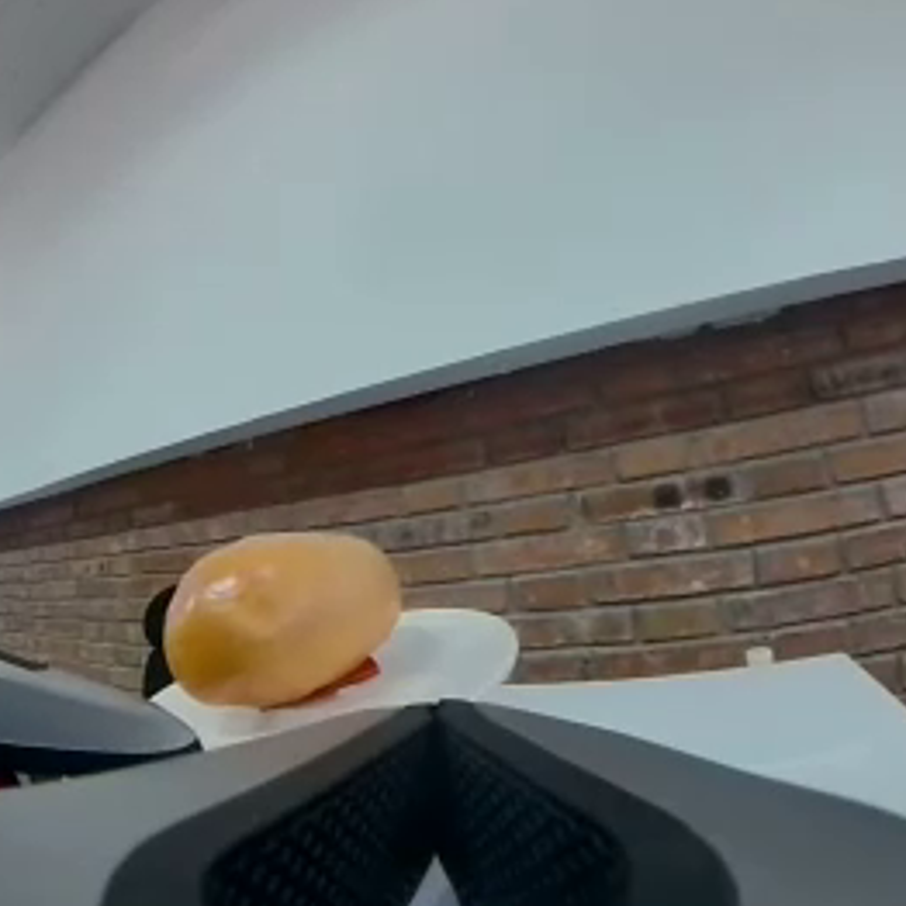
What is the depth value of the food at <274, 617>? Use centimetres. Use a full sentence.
From where the picture was taken, the food at <274, 617> is about 17.0 cm away.
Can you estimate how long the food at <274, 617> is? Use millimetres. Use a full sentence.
Based on the photo, the length of the food at <274, 617> is estimated at 85 mm.
